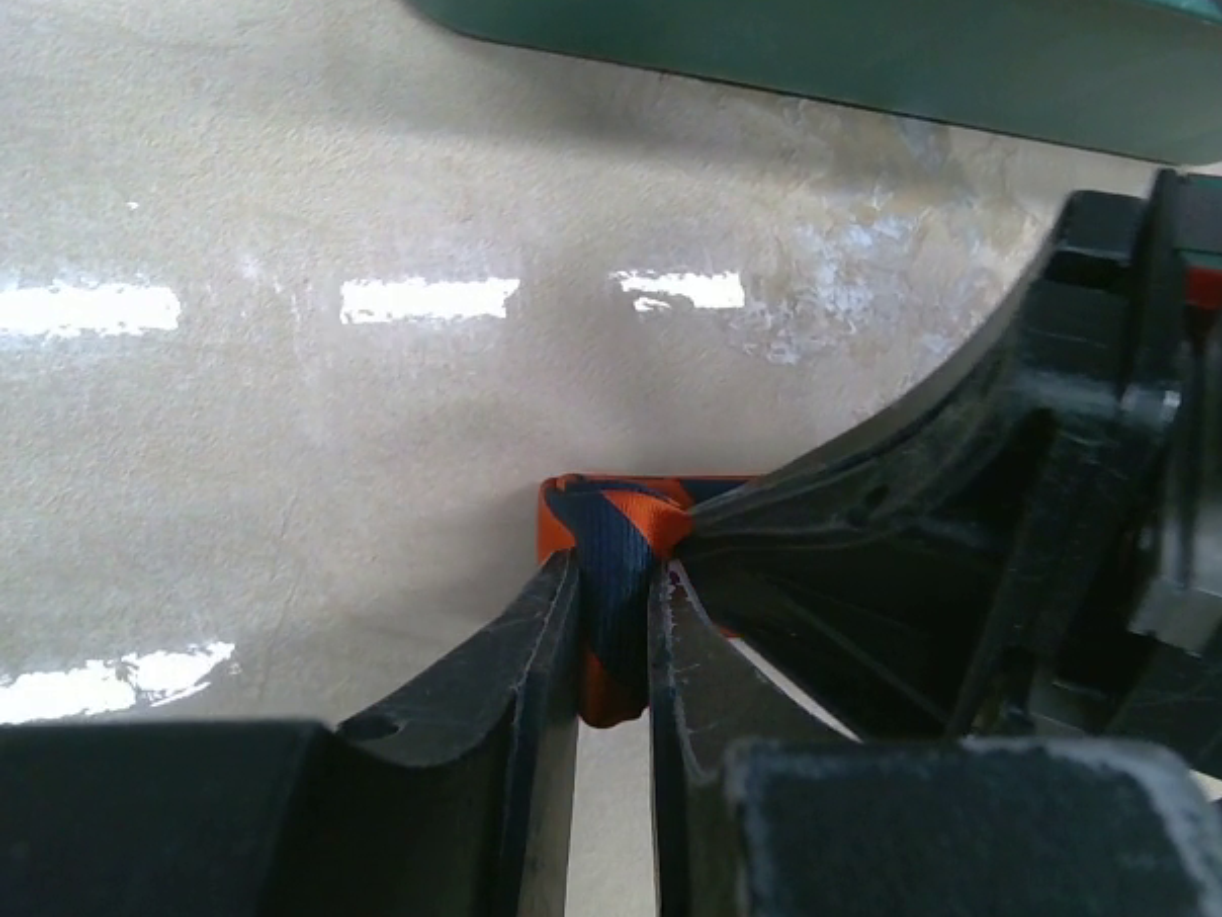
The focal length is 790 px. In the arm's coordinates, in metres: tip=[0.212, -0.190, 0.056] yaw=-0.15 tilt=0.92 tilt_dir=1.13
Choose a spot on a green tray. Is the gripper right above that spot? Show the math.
Green tray: at (1067, 49)
Where the gripper would land: (553, 550)
Offset right in the image ≈ 0.102 m
Offset up in the image ≈ 0.116 m
Image right, in the arm's axes = (cos(yaw), sin(yaw)) = (cos(-0.15), sin(-0.15)) = (0.989, -0.149)
Image up, in the arm's axes = (-sin(yaw), cos(yaw)) = (0.149, 0.989)
Move = offset right · image right + offset up · image up = 0.102 · (0.989, -0.149) + 0.116 · (0.149, 0.989) = (0.118, 0.100) m
Goal = tip + move = (0.212, -0.190) + (0.118, 0.100) = (0.330, -0.090) m
Length of the move = √(0.118² + 0.100²) = 0.155 m
Lined up (within 0.02 m)? 0.155 ≥ 0.02, so no
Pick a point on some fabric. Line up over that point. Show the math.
Fabric: at (622, 525)
Where the gripper would land: (553, 550)
Offset right in the image ≈ -0.005 m (measured in the arm's xy plane; from this camera angle, the point appears right of the landing spot)
Offset up in the image ≈ 0.011 m
Image right, in the arm's axes = (cos(yaw), sin(yaw)) = (cos(-0.15), sin(-0.15)) = (0.989, -0.149)
Image up, in the arm's axes = (-sin(yaw), cos(yaw)) = (0.149, 0.989)
Move = offset right · image right + offset up · image up = -0.005 · (0.989, -0.149) + 0.011 · (0.149, 0.989) = (-0.003, 0.012) m
Goal = tip + move = (0.212, -0.190) + (-0.003, 0.012) = (0.209, -0.178) m
Length of the move = √((-0.003)² + 0.012²) = 0.012 m
Already lined up (within 0.02 m)? 0.012 < 0.02, so yes
